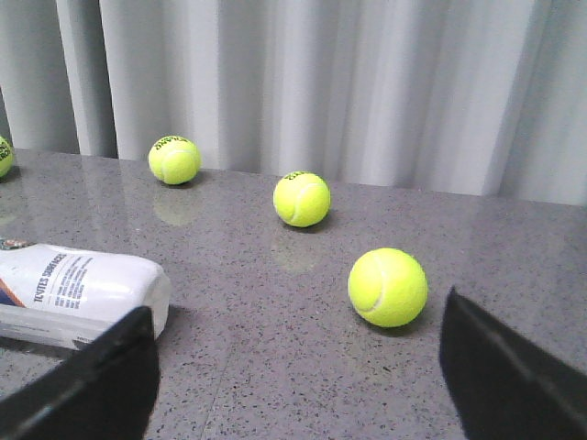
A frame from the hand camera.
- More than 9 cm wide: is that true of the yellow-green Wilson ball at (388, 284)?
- no
